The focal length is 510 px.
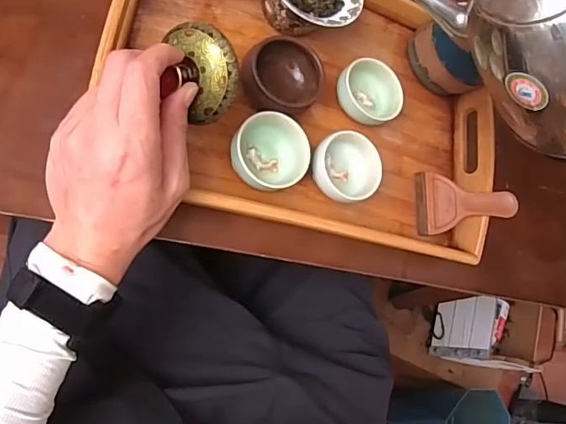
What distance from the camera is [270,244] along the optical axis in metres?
0.41

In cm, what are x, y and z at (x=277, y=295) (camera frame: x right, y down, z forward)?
(-0.6, 9.2, 56.1)

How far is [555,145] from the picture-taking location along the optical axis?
34.6 centimetres

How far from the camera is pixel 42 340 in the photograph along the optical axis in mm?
264

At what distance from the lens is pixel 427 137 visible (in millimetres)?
486

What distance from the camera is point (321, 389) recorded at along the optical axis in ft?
1.57

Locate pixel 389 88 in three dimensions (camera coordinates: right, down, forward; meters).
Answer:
(0.093, -0.112, 0.441)

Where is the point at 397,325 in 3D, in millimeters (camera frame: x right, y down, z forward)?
(233, 225, 1001)

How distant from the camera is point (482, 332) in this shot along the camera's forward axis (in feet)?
2.93

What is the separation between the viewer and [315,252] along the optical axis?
423 millimetres

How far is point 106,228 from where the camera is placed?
287 millimetres

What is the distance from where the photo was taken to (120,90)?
267mm
